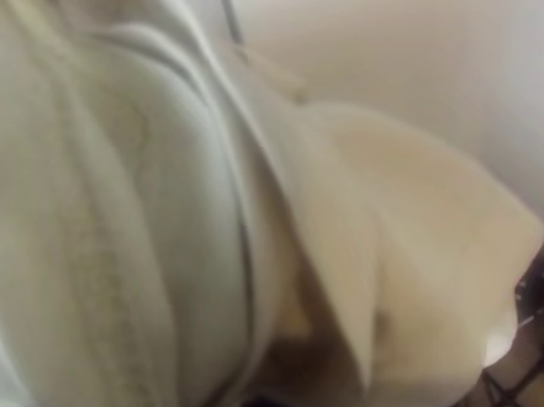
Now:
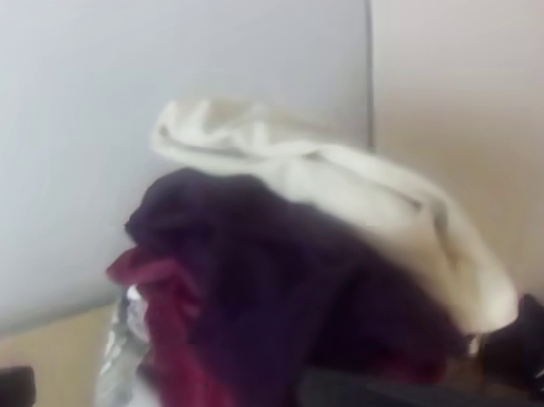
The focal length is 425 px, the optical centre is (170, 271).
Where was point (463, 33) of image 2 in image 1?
out of view
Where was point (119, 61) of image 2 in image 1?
out of view
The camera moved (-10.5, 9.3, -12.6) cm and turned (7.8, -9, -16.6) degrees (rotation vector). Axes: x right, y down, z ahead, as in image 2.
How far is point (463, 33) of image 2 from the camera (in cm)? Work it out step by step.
In image 1: out of view, so can't triangulate
Depth by eye: about 49.9 cm
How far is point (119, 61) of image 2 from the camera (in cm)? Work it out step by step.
In image 1: out of view, so can't triangulate
Depth by eye: about 48.2 cm
